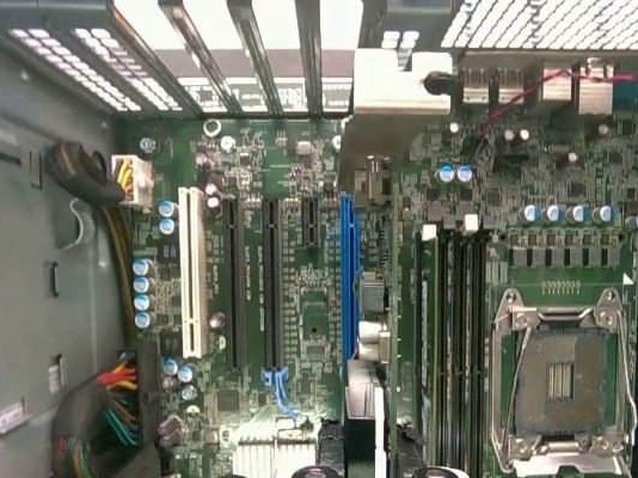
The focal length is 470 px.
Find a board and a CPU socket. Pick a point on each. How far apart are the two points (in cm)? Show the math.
Board: at (296, 324), depth ~ 25.4 cm
CPU socket: at (557, 384), depth ~ 25.9 cm
Offset in the image plane ~ 14.7 cm
Depth offset = 25.9 - 25.4 = 0.5 cm
Total distance = sqrt(offset in the image plane**2 + depth offset**2) = sqrt(14.7**2 + 0.5**2) = 14.7 cm
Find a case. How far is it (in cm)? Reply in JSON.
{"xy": [36, 239], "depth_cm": 18.1}
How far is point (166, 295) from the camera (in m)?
0.249
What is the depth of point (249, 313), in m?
0.252
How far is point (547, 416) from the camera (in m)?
0.259
